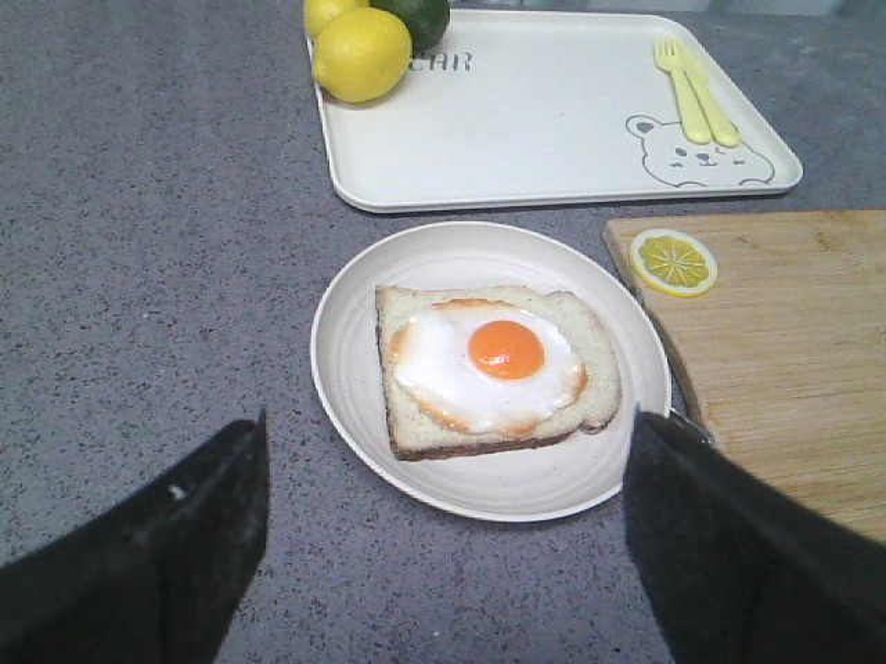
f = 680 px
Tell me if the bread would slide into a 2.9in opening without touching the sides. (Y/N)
N

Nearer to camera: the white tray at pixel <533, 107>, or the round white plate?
The round white plate

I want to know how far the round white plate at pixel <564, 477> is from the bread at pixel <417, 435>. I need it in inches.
3.2in

